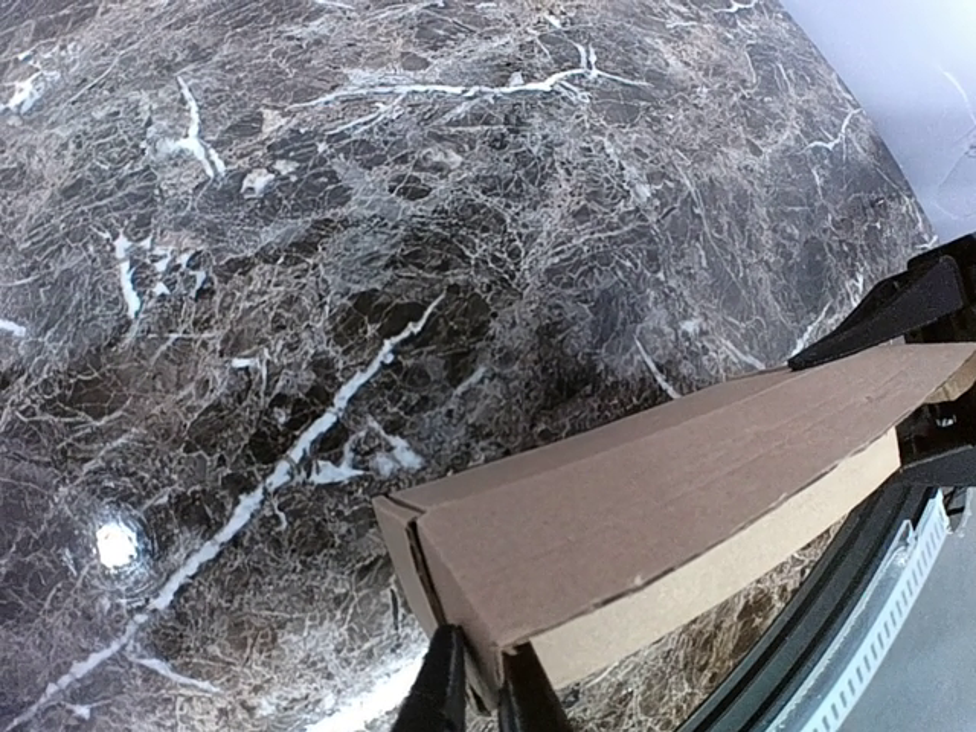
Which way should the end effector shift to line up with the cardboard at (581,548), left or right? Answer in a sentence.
To grasp the cardboard at (581,548), the jaws have to slide right.
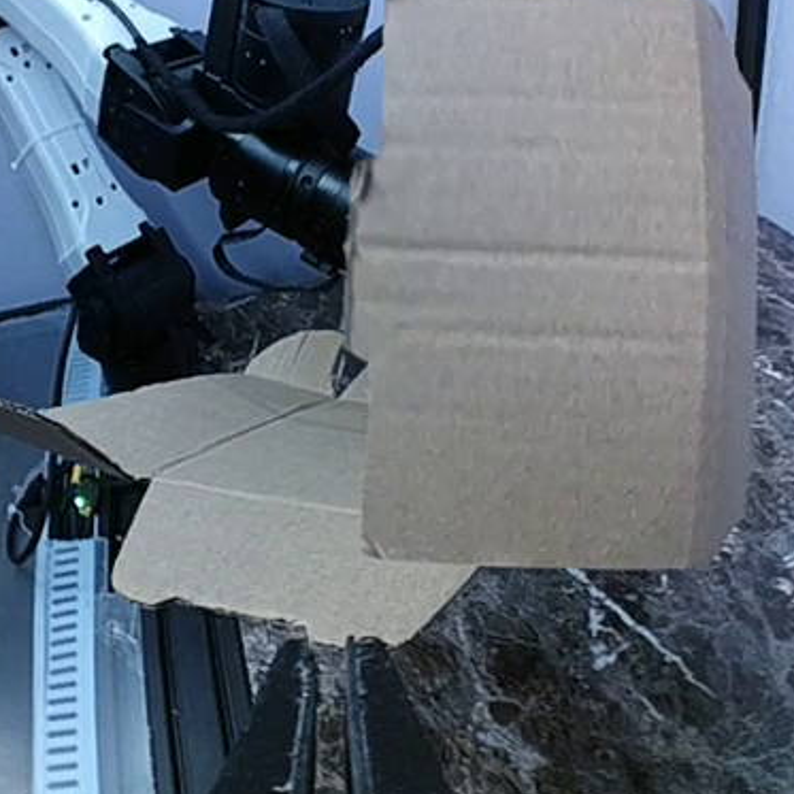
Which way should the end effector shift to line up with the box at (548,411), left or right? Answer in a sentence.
To grasp the box at (548,411), the jaws have to slide right.
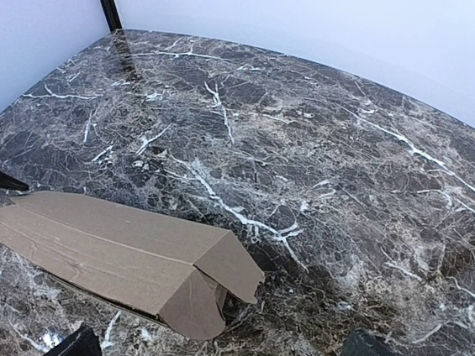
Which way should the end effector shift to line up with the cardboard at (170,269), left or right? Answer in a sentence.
To grasp the cardboard at (170,269), the jaws have to slide left.
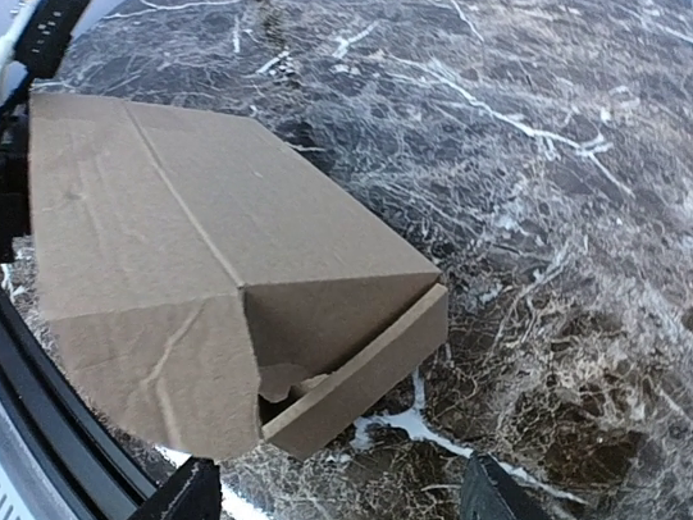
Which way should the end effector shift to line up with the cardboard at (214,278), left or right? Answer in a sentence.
To grasp the cardboard at (214,278), the jaws have to slide left.
